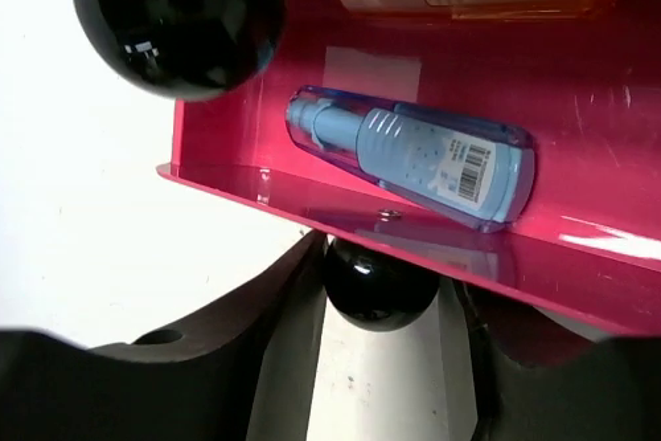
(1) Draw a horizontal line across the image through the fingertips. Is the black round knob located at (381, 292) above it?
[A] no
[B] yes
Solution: [A] no
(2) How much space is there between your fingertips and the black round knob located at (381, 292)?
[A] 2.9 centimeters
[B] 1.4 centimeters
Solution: [A] 2.9 centimeters
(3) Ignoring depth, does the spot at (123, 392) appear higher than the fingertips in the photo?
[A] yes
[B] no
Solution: [B] no
